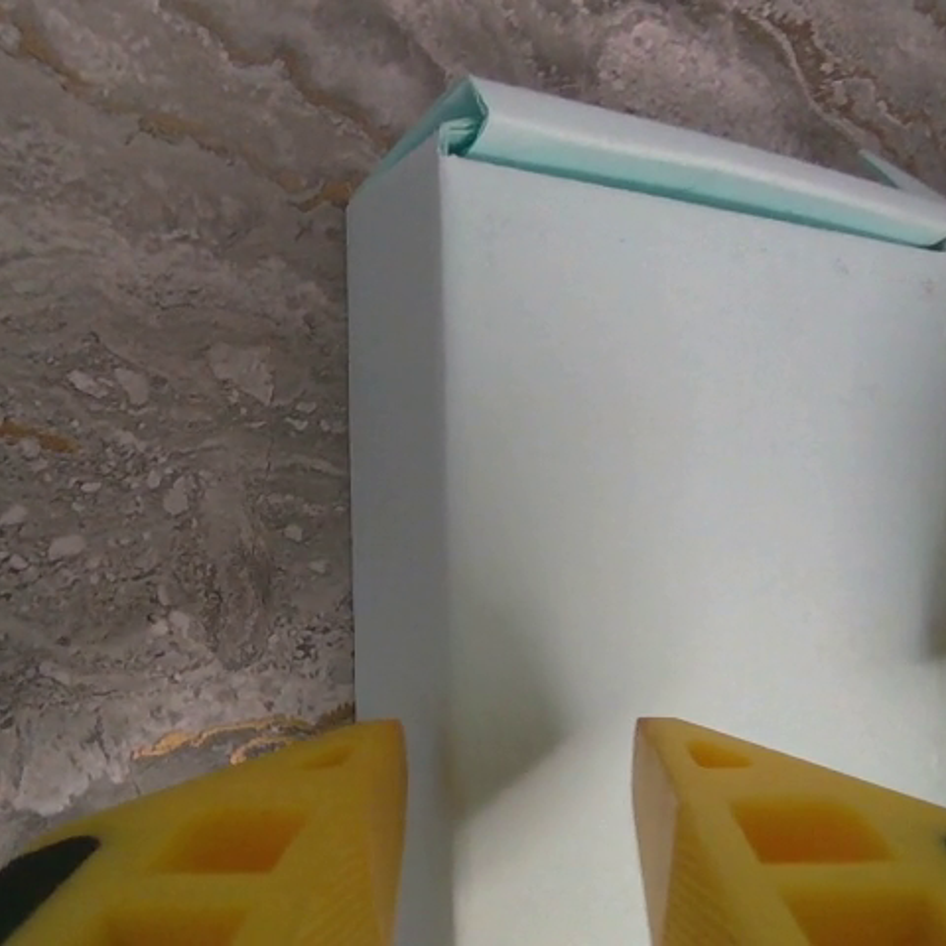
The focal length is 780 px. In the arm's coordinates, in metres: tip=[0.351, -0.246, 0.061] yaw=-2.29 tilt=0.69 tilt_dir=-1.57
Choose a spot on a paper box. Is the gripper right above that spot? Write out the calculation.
Paper box: pixel (690, 385)
Where the gripper would land: (497, 753)
Error right in the image ≈ 0.031 m
Error up in the image ≈ 0.048 m
Image right, in the arm's axes = (cos(yaw), sin(yaw)) = (cos(-2.29), sin(-2.29)) = (-0.659, -0.752)
Image up, in the arm's axes = (-sin(yaw), cos(yaw)) = (0.752, -0.659)
Move = error right × image right + error up × image up = 0.031 × (-0.659, -0.752) + 0.048 × (0.752, -0.659) = (0.016, -0.055) m
Goal = tip + move = (0.351, -0.246) + (0.016, -0.055) = (0.367, -0.301) m
Distance to move = √(0.016² + (-0.055)²) = 0.057 m
Lined up (within 0.02 m)? 0.057 ≥ 0.02, so no
